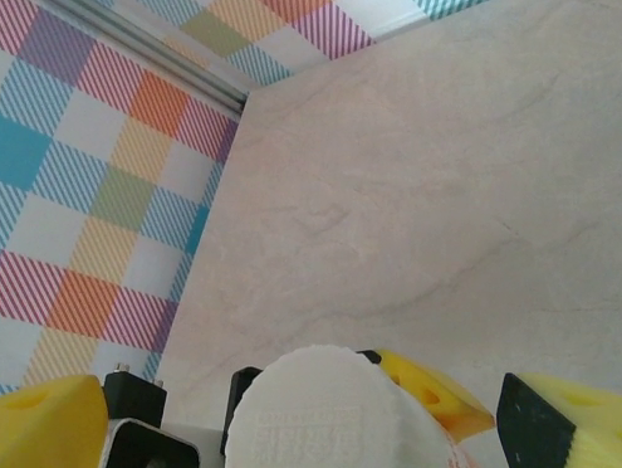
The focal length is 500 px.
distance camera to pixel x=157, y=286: 82cm
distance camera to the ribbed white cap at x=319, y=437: 10cm
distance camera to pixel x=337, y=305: 52cm
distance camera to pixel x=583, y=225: 37cm
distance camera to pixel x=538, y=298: 37cm
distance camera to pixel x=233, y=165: 80cm
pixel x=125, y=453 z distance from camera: 14cm
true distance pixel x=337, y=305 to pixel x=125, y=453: 39cm
